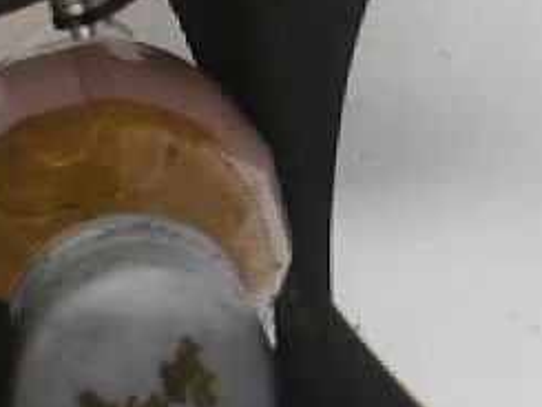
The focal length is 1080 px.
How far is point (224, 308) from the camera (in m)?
0.106
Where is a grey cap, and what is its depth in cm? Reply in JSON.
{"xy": [142, 377], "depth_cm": 10.6}
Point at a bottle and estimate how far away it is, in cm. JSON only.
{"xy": [89, 184], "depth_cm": 14.4}
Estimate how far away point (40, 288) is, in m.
0.114
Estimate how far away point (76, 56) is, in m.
0.159
